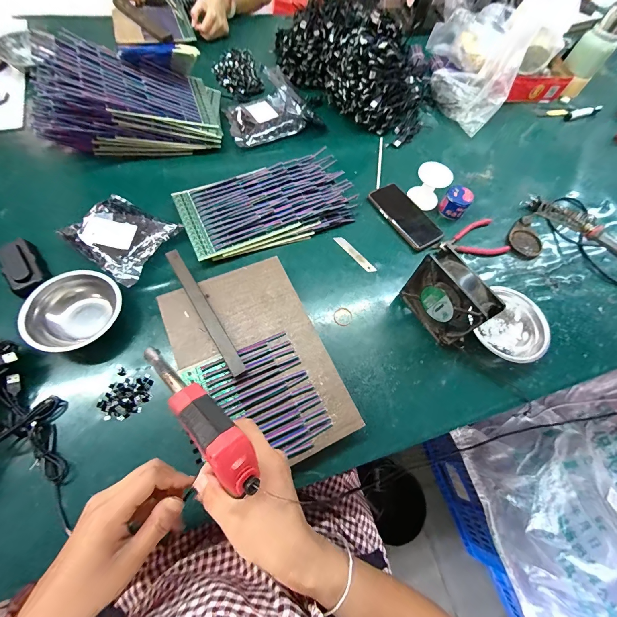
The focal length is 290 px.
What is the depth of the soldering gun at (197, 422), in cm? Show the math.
Edges: (155, 349), (253, 494)
Actual size ≈ 15.1 cm
Apparent size = √((253 - 155)² + (494 - 349)²) = 175 px
Distance from the camera = focal length × actual size / apparent size = 290 × 15.1 / 175 = 25.0 cm
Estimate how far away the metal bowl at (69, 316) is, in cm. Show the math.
Edges: (19, 311), (120, 311)
Actual size ≈ 15.1 cm
Apparent size = 120 - 19 = 101 px
Distance from the camera = focal length × actual size / apparent size = 290 × 15.1 / 101 = 43.4 cm
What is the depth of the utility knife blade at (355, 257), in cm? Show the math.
Edges: (336, 237), (373, 272)
Actual size ≈ 9.7 cm
Apparent size = √((373 - 336)² + (272 - 237)²) = 51 px
Distance from the camera = focal length × actual size / apparent size = 290 × 9.7 / 51 = 55.2 cm
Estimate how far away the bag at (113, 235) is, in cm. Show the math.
Edges: (65, 227), (134, 285)
Actual size ≈ 15.5 cm
Apparent size = √((134 - 65)² + (285 - 227)²) = 90 px
Distance from the camera = focal length × actual size / apparent size = 290 × 15.5 / 90 = 49.9 cm
